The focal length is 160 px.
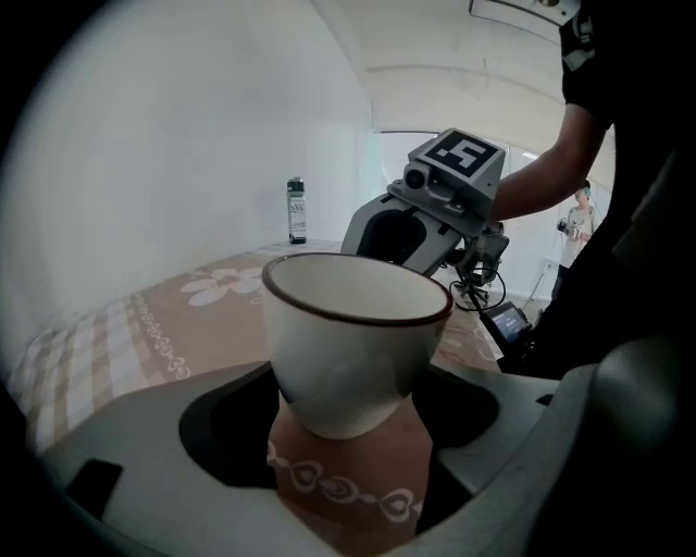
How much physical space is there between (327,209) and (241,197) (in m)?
0.68

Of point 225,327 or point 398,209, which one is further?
point 225,327

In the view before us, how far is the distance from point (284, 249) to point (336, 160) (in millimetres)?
927

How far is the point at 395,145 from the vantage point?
2.10 meters

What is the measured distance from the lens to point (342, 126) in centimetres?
102.3

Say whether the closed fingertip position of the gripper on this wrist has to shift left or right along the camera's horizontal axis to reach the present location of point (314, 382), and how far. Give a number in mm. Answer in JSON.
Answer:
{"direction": "left", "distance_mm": 22}

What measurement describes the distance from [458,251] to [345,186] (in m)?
1.38

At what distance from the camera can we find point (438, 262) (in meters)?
0.12

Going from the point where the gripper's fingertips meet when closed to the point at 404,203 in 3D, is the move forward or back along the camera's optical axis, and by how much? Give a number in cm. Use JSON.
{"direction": "forward", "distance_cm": 3.7}

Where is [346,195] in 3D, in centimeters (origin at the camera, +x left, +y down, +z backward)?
(1.2, -71.6, -133.2)

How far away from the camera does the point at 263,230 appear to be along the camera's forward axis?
23.10 inches

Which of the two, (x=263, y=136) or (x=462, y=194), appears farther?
(x=263, y=136)

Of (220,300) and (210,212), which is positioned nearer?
(220,300)

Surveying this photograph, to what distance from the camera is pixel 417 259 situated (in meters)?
0.12

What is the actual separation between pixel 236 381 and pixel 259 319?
0.14 m

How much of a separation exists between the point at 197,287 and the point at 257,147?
53.9 centimetres

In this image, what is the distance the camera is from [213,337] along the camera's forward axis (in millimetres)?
149

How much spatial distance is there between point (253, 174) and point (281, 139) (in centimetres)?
23.6

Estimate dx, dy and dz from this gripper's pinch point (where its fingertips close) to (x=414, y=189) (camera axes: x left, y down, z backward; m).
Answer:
(-0.054, -0.135, -0.025)

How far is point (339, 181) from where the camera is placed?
1.17 metres

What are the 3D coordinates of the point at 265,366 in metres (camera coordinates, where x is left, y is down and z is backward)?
(0.046, 0.050, -0.080)

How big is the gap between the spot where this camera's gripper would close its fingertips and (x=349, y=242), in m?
0.10

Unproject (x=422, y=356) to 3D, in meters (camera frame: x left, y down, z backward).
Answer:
(-0.031, 0.033, -0.061)

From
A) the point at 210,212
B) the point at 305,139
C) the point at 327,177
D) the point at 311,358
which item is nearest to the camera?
the point at 311,358

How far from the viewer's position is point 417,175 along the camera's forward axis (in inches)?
5.01

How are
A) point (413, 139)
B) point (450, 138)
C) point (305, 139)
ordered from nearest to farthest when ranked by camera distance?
1. point (450, 138)
2. point (305, 139)
3. point (413, 139)

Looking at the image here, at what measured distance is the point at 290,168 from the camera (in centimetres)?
65.3
